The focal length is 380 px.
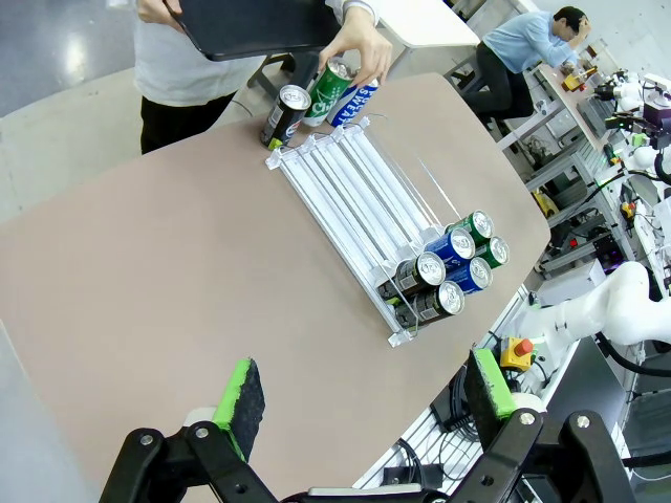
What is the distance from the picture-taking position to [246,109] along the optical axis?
5.654ft

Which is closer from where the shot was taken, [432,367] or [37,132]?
[432,367]

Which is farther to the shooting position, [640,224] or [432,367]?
[640,224]

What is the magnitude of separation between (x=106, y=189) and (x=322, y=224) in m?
0.349

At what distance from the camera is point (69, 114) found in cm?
128.5

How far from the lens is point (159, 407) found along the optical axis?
0.424 m

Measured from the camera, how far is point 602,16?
280.6 cm

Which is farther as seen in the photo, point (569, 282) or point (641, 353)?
point (641, 353)

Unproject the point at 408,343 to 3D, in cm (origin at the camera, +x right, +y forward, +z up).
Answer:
(12.5, 63.1, -14.9)

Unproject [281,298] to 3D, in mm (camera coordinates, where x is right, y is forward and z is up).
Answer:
(-79, 555, -62)

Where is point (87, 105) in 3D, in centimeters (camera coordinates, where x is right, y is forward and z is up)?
(-109.6, 133.8, 66.7)

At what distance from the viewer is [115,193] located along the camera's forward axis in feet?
1.602

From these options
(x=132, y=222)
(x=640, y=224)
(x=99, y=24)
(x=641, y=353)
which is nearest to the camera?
(x=132, y=222)

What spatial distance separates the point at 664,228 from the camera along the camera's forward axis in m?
1.812

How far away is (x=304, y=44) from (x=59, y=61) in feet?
5.225

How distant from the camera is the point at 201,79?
690mm

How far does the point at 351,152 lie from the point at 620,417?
12.081 ft

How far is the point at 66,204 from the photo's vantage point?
1.464 ft

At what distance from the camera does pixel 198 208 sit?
542mm

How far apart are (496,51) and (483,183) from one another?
1.885 meters

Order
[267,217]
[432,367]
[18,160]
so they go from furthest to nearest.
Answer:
[18,160]
[432,367]
[267,217]

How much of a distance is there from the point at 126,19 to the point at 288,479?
222.5 centimetres

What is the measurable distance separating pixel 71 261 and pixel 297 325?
0.338 metres
